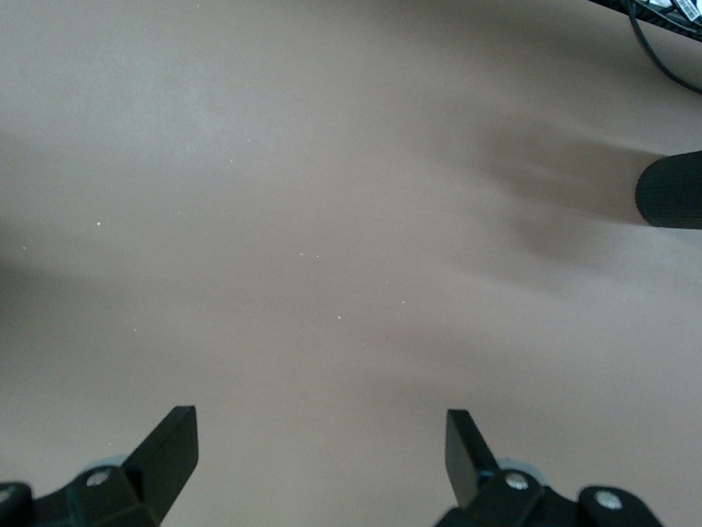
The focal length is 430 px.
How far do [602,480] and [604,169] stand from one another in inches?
17.82

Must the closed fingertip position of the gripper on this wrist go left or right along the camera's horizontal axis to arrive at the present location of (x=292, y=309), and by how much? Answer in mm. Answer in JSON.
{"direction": "left", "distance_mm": 72}

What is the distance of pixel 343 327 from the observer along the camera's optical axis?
1.900 ft

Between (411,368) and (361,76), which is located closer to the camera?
(361,76)

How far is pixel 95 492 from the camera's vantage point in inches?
3.97

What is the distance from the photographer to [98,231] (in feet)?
1.805

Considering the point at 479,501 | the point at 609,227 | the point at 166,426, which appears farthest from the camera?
the point at 609,227

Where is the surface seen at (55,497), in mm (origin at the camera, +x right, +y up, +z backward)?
(-76, -59, -107)

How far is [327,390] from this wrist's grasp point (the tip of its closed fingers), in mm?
442

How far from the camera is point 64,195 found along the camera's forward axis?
0.543 meters

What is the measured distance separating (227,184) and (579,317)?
512mm

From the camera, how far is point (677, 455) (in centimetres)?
62.3

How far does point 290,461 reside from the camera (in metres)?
0.603

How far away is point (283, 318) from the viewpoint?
574 mm

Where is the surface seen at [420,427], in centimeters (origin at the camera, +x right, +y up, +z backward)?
(9.5, -23.1, -60.3)

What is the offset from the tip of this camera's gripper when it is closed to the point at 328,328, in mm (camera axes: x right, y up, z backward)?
(-23, -27, -415)

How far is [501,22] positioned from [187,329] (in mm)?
573

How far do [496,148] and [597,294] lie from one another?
248 millimetres

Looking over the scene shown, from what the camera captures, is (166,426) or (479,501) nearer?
(479,501)

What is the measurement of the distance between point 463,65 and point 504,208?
0.191 m

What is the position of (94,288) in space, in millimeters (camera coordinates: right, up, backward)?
(-344, -31, -560)

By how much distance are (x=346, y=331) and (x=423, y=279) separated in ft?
0.416

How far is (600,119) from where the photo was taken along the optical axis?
0.555m

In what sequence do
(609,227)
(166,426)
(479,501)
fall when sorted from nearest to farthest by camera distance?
(479,501), (166,426), (609,227)

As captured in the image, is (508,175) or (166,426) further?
(508,175)

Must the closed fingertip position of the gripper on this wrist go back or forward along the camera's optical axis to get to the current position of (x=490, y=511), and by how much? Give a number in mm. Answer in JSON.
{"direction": "back", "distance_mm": 70}

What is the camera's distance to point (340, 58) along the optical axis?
0.533 meters
